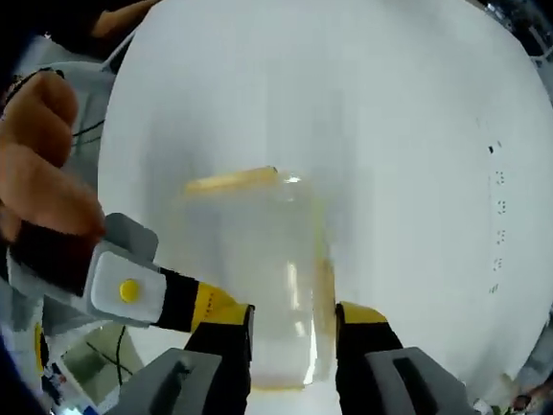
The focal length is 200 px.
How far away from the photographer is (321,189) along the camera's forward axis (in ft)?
0.609

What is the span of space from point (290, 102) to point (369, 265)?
18.4 cm

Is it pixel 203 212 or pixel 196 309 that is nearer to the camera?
pixel 196 309

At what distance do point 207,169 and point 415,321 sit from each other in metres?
0.300

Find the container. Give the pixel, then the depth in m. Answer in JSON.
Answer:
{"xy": [253, 241], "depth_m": 0.196}

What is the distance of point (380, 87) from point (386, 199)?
126 mm

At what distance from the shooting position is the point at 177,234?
0.209 m

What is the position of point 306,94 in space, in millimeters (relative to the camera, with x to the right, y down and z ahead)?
(29, -118, 186)

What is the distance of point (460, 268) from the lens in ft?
0.539

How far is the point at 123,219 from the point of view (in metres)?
0.071

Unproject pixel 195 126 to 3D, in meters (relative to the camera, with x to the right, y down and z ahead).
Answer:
(-0.093, -0.092, 0.204)

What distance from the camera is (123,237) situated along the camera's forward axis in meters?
0.069

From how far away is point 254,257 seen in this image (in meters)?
0.197

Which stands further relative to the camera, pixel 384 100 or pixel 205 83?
pixel 205 83

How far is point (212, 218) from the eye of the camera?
20.2 cm

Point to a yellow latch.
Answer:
[229,181]

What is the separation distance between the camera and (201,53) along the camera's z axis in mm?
204

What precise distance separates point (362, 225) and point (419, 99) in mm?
167
